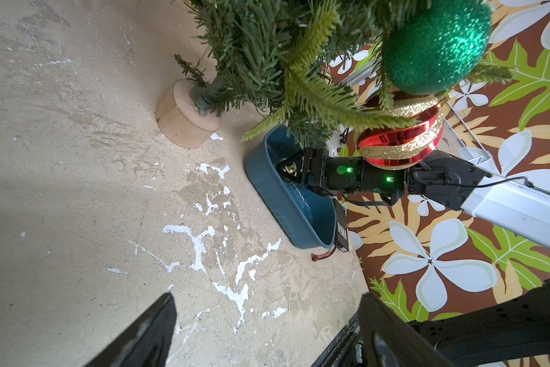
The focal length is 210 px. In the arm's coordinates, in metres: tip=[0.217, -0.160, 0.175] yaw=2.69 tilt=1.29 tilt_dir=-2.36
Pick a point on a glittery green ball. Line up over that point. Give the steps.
Glittery green ball: at (434, 51)
Going straight down, the gripper lands at: (121, 333)
Error right in the picture ≈ 0.027 m
Error up in the picture ≈ 0.123 m
Picture right, in the arm's axes = (cos(yaw), sin(yaw)) = (cos(2.69), sin(2.69)) = (-0.900, 0.436)
Picture up, in the arm's axes = (-sin(yaw), cos(yaw)) = (-0.436, -0.900)
Move = error right × picture right + error up × picture up = 0.027 × (-0.900, 0.436) + 0.123 × (-0.436, -0.900) = (-0.078, -0.099) m
Goal = tip + move = (0.217, -0.160) + (-0.078, -0.099) = (0.139, -0.259) m
Distance to move = √((-0.078)² + (-0.099)²) = 0.126 m
Lined up already (within 0.02 m)? 0.126 ≥ 0.02, so no
